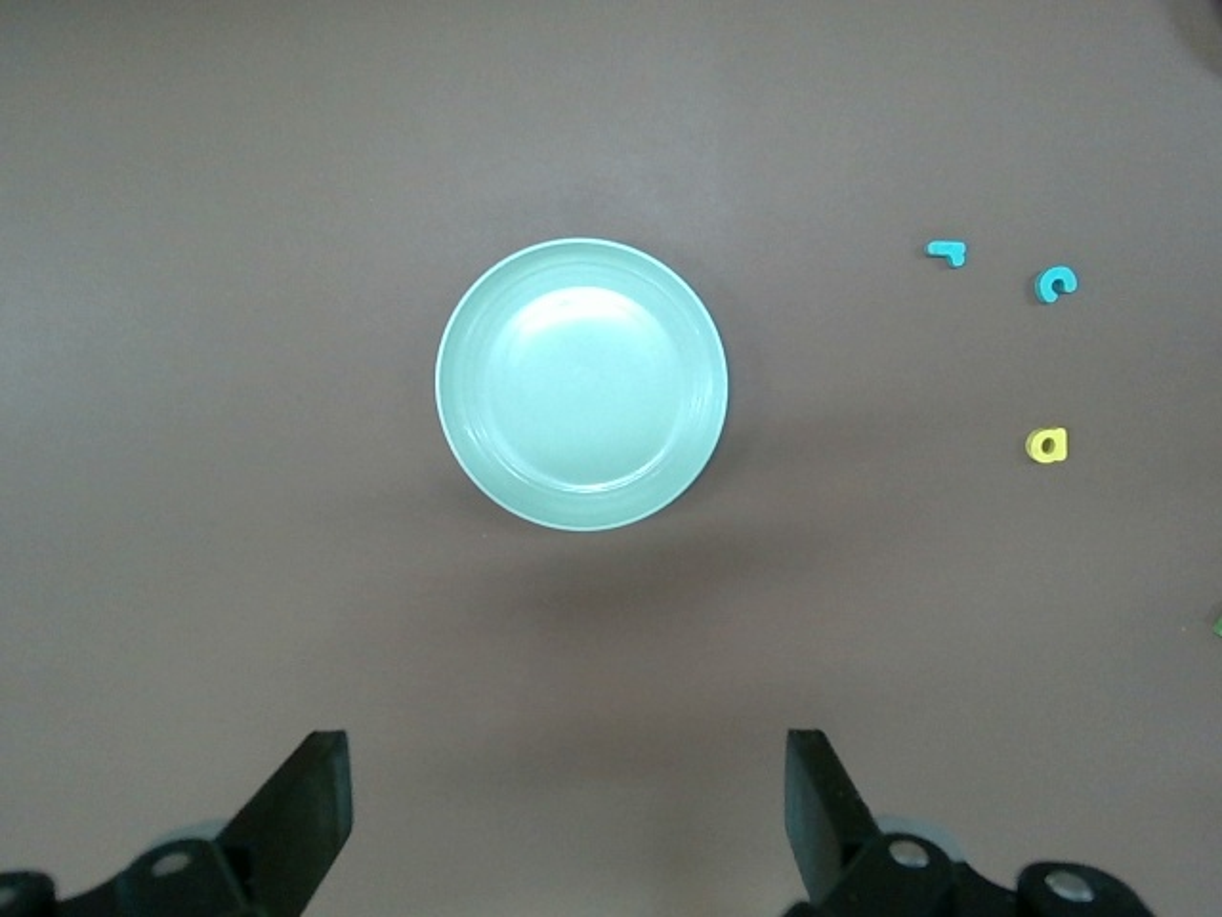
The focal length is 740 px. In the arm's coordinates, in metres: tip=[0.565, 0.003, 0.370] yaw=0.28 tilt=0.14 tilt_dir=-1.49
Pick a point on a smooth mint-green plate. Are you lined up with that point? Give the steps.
Smooth mint-green plate: pixel (583, 390)
Where the gripper would land: (616, 436)
Gap right in the picture ≈ -0.023 m
Gap up in the picture ≈ 0.033 m
Picture right, in the arm's axes = (cos(yaw), sin(yaw)) = (cos(0.28), sin(0.28)) = (0.961, 0.276)
Picture up, in the arm's axes = (-sin(yaw), cos(yaw)) = (-0.276, 0.961)
Move = gap right × picture right + gap up × picture up = -0.023 × (0.961, 0.276) + 0.033 × (-0.276, 0.961) = (-0.031, 0.025) m
Goal = tip + move = (0.565, 0.003) + (-0.031, 0.025) = (0.534, 0.028) m
Length of the move = √((-0.031)² + 0.025²) = 0.040 m
Lined up (within 0.02 m)? 0.040 ≥ 0.02, so no
